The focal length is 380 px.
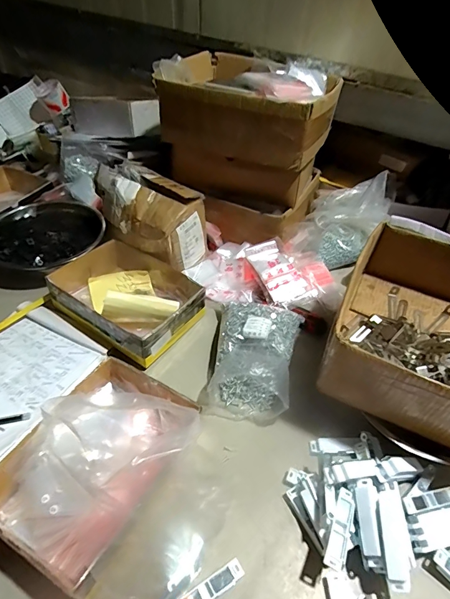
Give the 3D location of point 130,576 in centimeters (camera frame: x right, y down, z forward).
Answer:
(-11.2, 33.0, 44.7)

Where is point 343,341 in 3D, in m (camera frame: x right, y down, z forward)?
(0.150, 0.053, 0.476)

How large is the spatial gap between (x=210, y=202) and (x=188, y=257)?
0.497 ft

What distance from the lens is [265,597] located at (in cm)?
44.7

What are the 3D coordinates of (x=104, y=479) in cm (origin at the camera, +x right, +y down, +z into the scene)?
(-13.5, 20.2, 42.2)

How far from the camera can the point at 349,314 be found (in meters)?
0.66

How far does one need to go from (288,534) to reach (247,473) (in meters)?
0.09

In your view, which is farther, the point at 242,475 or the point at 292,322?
the point at 292,322

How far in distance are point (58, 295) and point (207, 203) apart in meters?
0.37

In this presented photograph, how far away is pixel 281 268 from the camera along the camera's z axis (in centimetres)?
77.0

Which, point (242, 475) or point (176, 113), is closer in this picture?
point (242, 475)

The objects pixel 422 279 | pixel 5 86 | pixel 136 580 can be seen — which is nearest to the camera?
pixel 136 580

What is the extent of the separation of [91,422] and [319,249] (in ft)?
1.97

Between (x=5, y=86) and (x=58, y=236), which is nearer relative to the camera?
(x=58, y=236)

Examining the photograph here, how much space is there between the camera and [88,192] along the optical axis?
889 millimetres

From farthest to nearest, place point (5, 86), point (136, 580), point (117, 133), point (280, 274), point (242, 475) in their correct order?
point (5, 86) → point (117, 133) → point (280, 274) → point (242, 475) → point (136, 580)

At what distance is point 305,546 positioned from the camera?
0.48 m

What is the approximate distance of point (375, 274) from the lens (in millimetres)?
718

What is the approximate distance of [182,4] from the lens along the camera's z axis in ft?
2.95

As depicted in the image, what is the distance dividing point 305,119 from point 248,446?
54.7 cm

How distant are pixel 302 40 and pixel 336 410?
765 mm

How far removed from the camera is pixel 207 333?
0.72 metres

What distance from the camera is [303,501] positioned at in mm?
492
